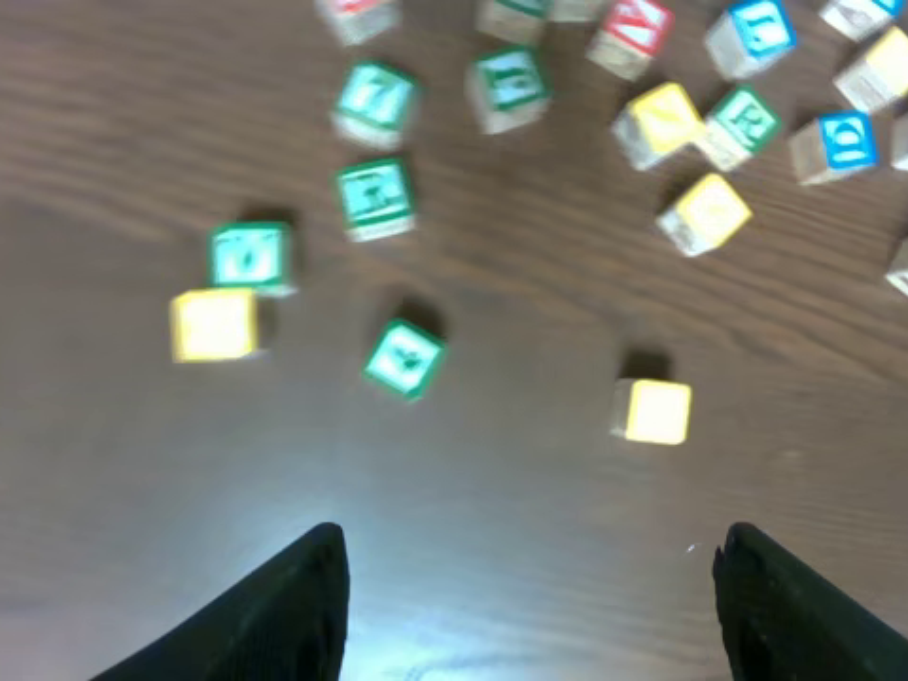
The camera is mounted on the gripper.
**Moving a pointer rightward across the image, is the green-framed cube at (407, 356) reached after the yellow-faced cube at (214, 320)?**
Yes

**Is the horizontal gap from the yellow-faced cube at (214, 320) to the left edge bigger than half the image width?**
No

